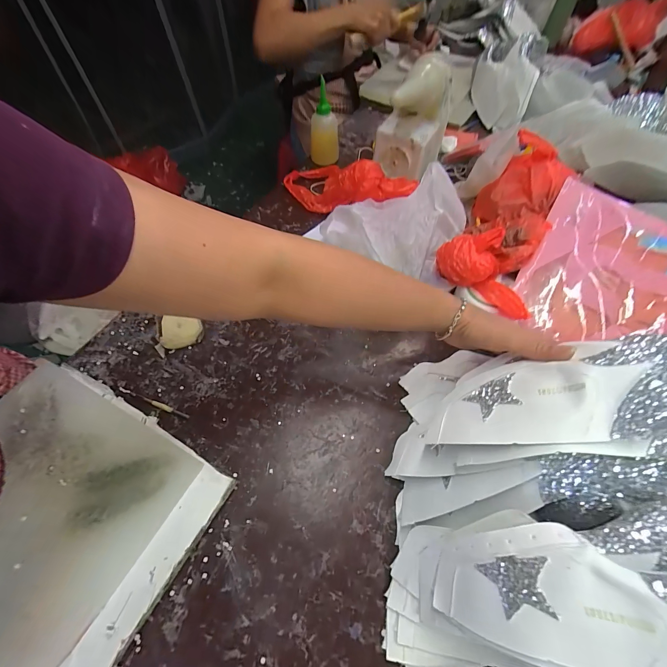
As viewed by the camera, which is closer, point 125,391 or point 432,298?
point 432,298

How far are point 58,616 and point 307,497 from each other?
24.3 cm

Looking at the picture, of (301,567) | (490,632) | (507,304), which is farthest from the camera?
(507,304)

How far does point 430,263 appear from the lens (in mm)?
502

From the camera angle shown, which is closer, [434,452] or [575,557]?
[575,557]

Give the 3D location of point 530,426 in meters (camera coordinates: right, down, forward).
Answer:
(0.170, 0.081, 0.266)

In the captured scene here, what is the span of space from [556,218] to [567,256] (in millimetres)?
62

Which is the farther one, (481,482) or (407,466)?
(407,466)

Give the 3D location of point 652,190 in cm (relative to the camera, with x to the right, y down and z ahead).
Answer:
(52.2, -23.4, 50.4)

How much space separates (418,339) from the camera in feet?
1.591

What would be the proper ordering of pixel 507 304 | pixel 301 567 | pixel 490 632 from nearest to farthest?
pixel 490 632
pixel 301 567
pixel 507 304

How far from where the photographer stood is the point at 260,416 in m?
0.419

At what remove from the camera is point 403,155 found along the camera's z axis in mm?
604

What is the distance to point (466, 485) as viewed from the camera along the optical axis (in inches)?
12.09

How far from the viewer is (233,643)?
11.88 inches

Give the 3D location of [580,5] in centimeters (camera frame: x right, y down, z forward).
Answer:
(81.9, -108.5, 102.0)

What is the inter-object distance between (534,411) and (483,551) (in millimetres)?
126

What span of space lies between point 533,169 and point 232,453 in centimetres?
59.3

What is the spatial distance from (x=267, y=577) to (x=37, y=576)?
0.215 meters

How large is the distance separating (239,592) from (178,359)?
0.995 ft

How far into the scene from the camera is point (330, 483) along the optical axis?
1.229ft

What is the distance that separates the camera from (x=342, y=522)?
0.354 meters

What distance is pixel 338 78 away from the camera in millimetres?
1006
